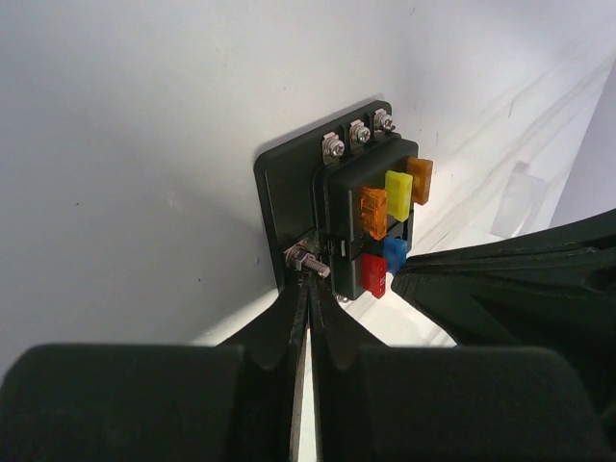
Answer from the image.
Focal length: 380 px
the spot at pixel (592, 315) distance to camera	10.5 cm
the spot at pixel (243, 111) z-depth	10.9 cm
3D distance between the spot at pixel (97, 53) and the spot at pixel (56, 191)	3.1 cm
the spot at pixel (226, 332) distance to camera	13.6 cm
